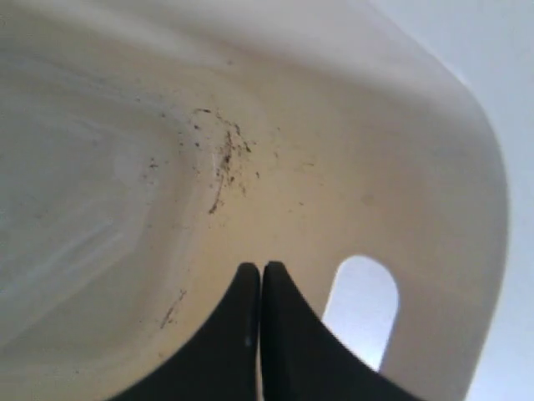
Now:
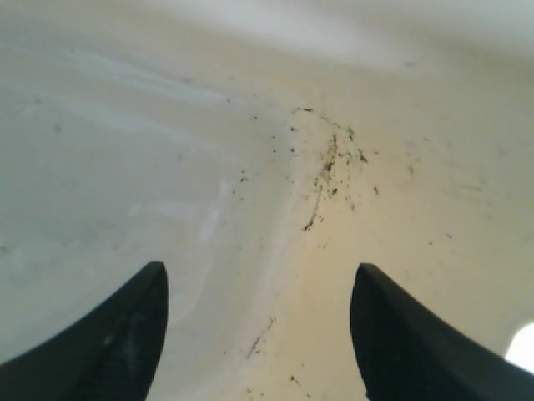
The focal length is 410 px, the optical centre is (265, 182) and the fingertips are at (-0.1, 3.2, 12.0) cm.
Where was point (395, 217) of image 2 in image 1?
[270, 193]
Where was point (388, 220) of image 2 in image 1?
[265, 196]
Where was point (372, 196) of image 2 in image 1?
[256, 180]
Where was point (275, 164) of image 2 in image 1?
[183, 157]
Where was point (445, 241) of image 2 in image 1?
[299, 208]
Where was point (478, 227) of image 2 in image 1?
[316, 192]
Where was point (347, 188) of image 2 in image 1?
[240, 175]
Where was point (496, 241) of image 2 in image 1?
[326, 201]
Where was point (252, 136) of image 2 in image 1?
[161, 131]
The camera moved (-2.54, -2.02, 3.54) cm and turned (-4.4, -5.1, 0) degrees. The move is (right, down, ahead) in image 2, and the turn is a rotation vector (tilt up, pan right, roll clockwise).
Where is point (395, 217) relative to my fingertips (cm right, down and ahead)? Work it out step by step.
Same point in image 1: (270, 193)
Lens distortion: small
Corrected for the turn = (270, 193) rotated by (4.4, 5.1, 0) degrees = (307, 161)
Disparity in x = 307 - 395 = -88 px
Pixels from centre = 307 - 265 = 42 px
Depth = (focal length * move right - pixels from centre * move ahead) / disparity = (410 * (-2.54) - 42 * 3.54) / (-88) = (-1041.4 - 148.68) / (-88) = -1190.08 / (-88) = 13.5 cm
Right of the camera = (x - centre x) * depth / focal length = (395 - 265) * 13.5 / 410 = 4.3 cm
Down from the camera = (y - centre y) * depth / focal length = (217 - 182) * 13.5 / 410 = 1.2 cm
Offset = (right, down, depth) - fingertips = (4.3, 1.2, 13.5) - (-0.1, 3.2, 12.0) = (4.4, -2.0, 1.5) cm
Between the fingers? no
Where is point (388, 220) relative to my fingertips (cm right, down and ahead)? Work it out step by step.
Same point in image 1: (265, 196)
Lens distortion: small
Corrected for the turn = (265, 196) rotated by (4.4, 5.1, 0) degrees = (302, 164)
Disparity in x = 302 - 388 = -86 px
Pixels from centre = 302 - 265 = 37 px
Depth = (focal length * move right - pixels from centre * move ahead) / disparity = (410 * (-2.54) - 37 * 3.54) / (-86) = (-1041.4 - 130.98) / (-86) = -1172.38 / (-86) = 13.6 cm
Right of the camera = (x - centre x) * depth / focal length = (388 - 265) * 13.6 / 410 = 4.1 cm
Down from the camera = (y - centre y) * depth / focal length = (220 - 182) * 13.6 / 410 = 1.3 cm
Offset = (right, down, depth) - fingertips = (4.1, 1.3, 13.6) - (-0.1, 3.2, 12.0) = (4.2, -1.9, 1.6) cm
Between the fingers? no
